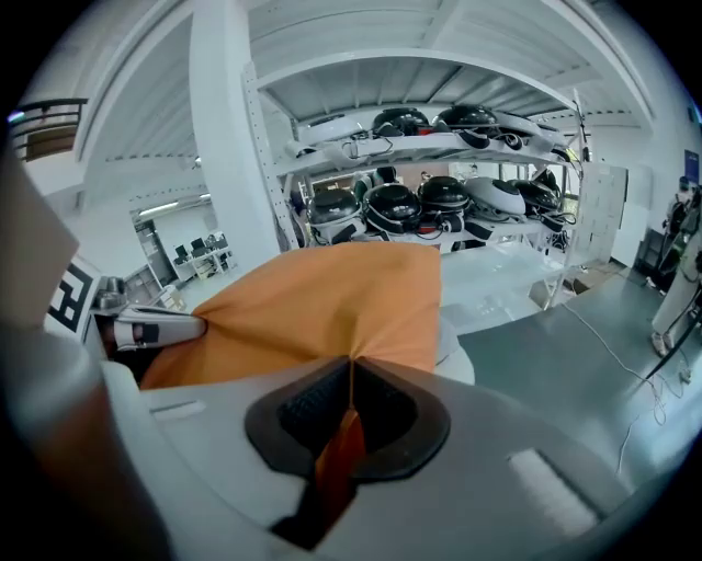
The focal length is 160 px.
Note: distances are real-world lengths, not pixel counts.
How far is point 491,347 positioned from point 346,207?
121.2 cm

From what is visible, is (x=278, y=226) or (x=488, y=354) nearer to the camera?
(x=278, y=226)

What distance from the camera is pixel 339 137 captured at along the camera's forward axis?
548 millimetres

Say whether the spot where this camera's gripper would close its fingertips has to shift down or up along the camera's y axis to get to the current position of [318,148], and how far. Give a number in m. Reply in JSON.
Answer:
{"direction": "up", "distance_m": 0.561}

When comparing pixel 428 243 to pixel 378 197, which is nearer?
pixel 428 243

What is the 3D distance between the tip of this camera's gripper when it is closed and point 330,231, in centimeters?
68.5

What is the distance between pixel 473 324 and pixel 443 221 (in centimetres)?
83.9

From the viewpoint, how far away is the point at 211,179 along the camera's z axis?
19.28 inches

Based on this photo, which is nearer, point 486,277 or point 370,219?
point 370,219

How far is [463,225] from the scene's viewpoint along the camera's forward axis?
62.7 centimetres

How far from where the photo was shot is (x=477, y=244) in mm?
1393

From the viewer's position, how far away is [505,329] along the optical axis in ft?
2.99

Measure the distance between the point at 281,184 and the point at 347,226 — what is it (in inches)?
13.51

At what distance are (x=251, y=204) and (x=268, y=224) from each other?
10.9 cm

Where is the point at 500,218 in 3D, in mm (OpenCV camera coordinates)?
(775, -315, 672)

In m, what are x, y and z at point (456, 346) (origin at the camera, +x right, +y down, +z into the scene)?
(0.470, 0.312, 0.650)

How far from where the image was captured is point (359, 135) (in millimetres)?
592

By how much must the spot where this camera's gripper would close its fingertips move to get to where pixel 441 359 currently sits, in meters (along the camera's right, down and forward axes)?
(0.382, 0.295, 0.509)

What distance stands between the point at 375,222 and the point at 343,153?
354mm

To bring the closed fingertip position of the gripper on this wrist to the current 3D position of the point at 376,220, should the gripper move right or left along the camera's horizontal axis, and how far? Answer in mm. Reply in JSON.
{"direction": "right", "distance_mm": 119}

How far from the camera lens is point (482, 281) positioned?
3.096 ft

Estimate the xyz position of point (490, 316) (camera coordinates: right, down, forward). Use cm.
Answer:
(107.6, 29.7, 106.2)

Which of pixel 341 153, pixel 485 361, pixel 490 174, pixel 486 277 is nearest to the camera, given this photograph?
pixel 341 153

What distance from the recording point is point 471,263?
3.750 feet

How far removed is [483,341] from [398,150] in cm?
119.5

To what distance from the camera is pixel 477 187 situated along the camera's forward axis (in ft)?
2.44

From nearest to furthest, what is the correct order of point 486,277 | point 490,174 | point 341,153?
1. point 341,153
2. point 486,277
3. point 490,174
